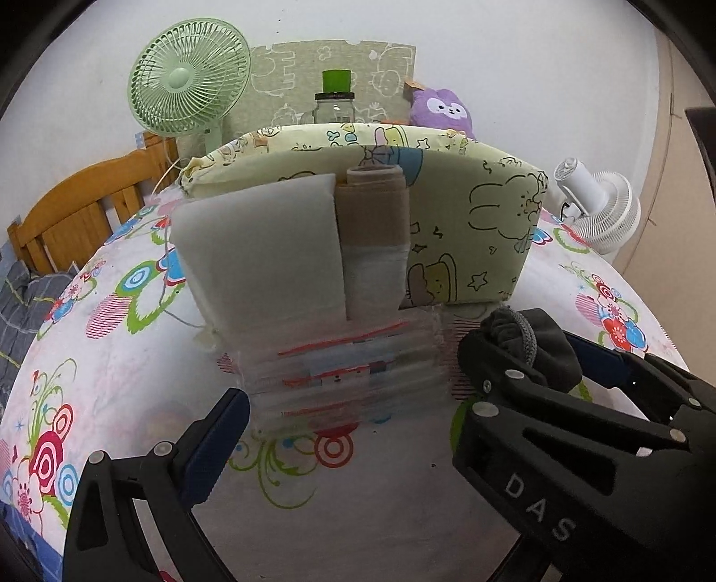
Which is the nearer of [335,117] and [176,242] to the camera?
[176,242]

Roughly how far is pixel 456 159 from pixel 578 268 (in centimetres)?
23.1

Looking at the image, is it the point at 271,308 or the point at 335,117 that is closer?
the point at 271,308

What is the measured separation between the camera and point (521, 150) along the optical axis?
0.576m

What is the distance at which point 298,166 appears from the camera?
10.0 centimetres

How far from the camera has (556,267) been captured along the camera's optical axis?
0.226m

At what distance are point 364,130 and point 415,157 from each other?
15.0 cm

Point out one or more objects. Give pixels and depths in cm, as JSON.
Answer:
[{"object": "box", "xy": [470, 215], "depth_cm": 12.5}, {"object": "desk", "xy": [367, 514], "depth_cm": 9.0}]

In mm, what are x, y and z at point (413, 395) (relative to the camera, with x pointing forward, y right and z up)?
(132, 26, -41)

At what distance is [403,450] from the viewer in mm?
111

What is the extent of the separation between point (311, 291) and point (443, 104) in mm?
557

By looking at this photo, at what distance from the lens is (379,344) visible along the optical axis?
0.125 metres

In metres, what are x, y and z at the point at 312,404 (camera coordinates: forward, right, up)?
(0.118, -0.022, -0.042)

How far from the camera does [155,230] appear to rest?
276 mm

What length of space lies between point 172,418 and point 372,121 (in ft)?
2.119

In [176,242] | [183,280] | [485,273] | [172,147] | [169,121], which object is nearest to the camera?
[176,242]

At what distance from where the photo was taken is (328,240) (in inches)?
4.15

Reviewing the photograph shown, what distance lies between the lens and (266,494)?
0.307 feet
